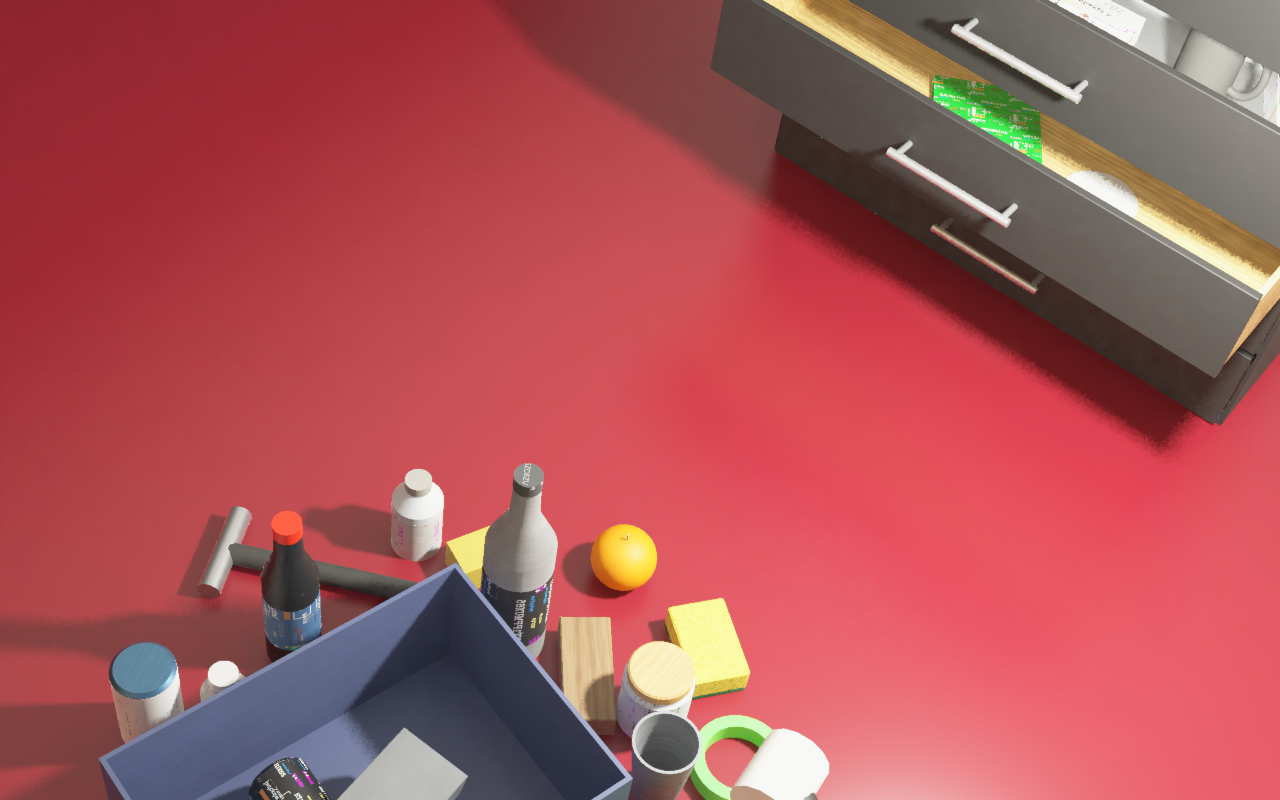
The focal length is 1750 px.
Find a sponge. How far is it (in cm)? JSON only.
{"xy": [709, 646], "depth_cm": 194.2}
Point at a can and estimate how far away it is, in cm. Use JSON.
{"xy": [144, 688], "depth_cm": 173.1}
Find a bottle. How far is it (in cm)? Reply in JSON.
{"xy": [417, 517], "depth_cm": 195.0}
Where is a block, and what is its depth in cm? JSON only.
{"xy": [588, 669], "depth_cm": 190.8}
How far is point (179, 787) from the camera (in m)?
1.751
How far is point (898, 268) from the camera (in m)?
2.416
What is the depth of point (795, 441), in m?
2.195
